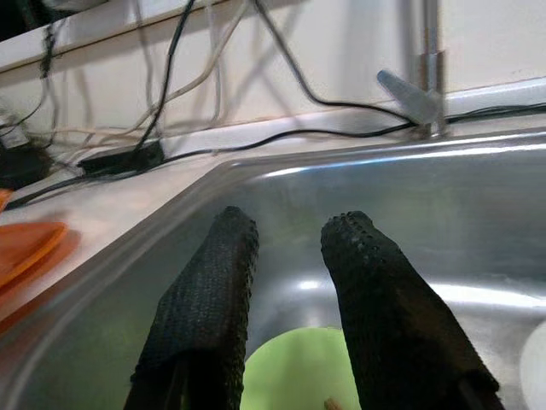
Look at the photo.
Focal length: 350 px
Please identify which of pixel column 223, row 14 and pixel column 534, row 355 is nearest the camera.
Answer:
Pixel column 534, row 355 is closer.
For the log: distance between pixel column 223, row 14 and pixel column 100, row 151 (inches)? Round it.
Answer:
Just about 13 in.
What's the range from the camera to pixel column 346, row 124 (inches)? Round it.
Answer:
Roughly 18 in from the viewpoint.
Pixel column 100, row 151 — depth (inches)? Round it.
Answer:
Somewhere near 24 in.
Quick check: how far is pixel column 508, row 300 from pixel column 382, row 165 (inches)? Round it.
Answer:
I'd say 8 in.
